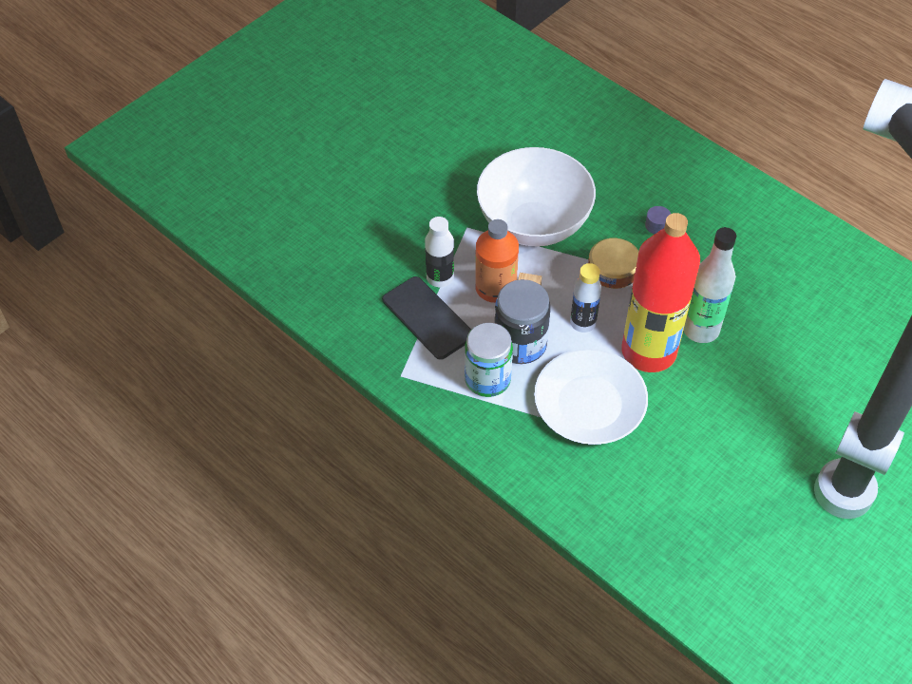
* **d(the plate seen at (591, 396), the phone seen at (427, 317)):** 0.29 m
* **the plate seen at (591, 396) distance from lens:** 1.94 m
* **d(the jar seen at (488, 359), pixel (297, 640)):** 0.86 m
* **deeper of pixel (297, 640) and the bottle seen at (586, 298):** pixel (297, 640)
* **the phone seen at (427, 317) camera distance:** 2.02 m
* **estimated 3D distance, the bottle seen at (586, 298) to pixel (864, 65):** 1.76 m
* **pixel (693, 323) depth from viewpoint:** 1.97 m
